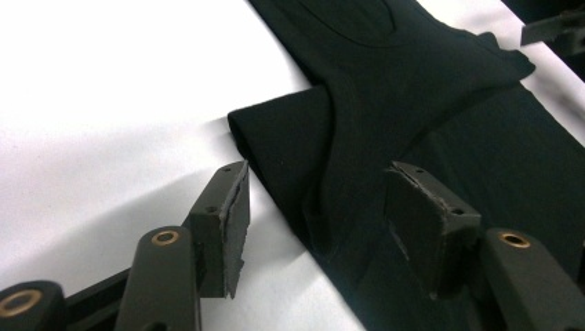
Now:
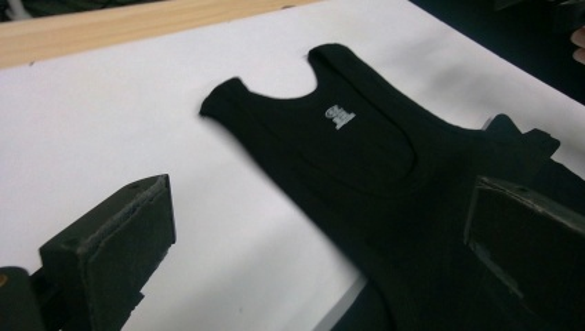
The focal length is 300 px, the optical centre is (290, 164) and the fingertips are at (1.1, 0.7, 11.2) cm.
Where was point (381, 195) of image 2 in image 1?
[352, 40]
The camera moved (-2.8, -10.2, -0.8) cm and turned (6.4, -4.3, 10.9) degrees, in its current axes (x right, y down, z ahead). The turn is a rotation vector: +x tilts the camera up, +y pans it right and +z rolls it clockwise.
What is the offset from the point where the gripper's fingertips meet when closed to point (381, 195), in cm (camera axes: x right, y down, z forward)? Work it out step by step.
In image 1: (352, 40)
Lens distortion: small
With the camera's turn undone = (352, 40) rotated by (-6.4, 4.3, -10.9) degrees = (352, 65)
Parallax in y = 65 - 195 = -130 px
Pixels from centre = 65 - 164 = -99 px
Depth = (focal length * move down - pixels from centre * move ahead) / parallax = (300 * (-10.2) - (-99) * (-0.8)) / (-130) = (-3060 - 79.2) / (-130) = -3139.2 / (-130) = 24.1 cm
Right of the camera = (x - centre x) * depth / focal length = (381 - 290) * 24.1 / 300 = 7.3 cm
Down from the camera = (y - centre y) * depth / focal length = (195 - 164) * 24.1 / 300 = 2.5 cm
From the fingertips = (right, down, depth) - fingertips = (7.3, 2.5, 24.1) - (1.1, 0.7, 11.2) = (6.2, 1.8, 12.9) cm
Between the fingers? no
